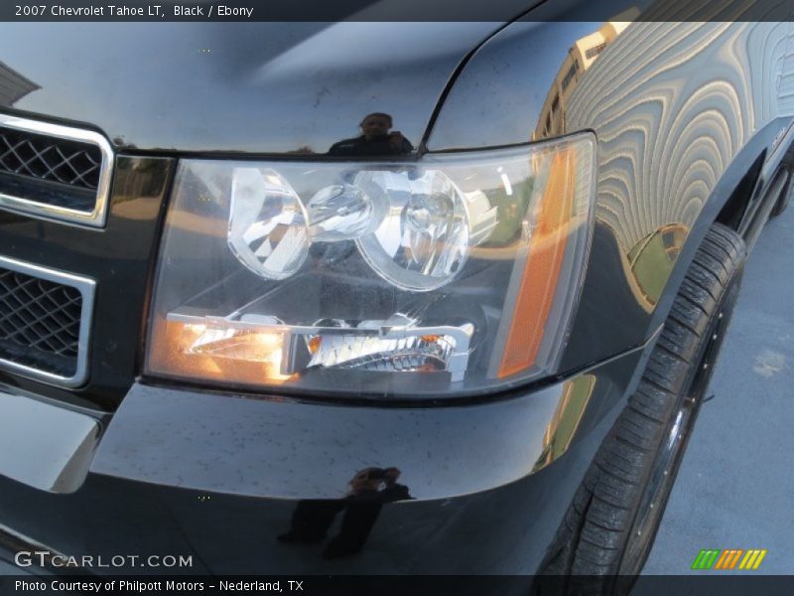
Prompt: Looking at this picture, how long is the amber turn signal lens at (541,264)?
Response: Approximately 0.8ft

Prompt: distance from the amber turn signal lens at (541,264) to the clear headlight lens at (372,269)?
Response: Approximately 0.6ft

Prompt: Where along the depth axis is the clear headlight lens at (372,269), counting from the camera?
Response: Approximately 4.5ft

